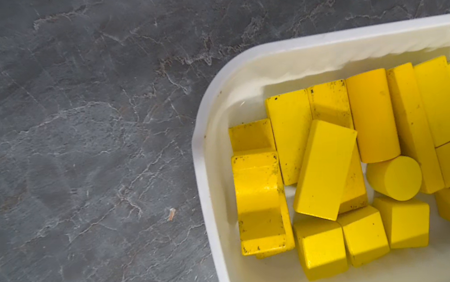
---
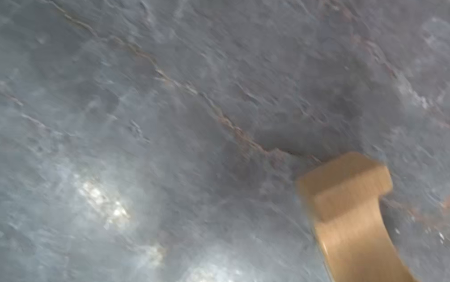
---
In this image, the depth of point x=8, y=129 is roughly 4.8 in.
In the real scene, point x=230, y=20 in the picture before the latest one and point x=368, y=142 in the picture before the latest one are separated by 5.1 in, point to point.
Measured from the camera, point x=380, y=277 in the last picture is 4.4 in away.
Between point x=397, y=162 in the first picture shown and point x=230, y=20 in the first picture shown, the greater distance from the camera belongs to point x=230, y=20 in the first picture shown.
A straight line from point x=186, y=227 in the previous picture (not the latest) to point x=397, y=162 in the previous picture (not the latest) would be 6.3 in long.
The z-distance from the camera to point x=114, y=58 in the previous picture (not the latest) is 8.9 in.
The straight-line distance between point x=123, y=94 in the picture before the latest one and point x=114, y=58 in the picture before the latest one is 0.9 in.
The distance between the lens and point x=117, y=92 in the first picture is 8.9 in.
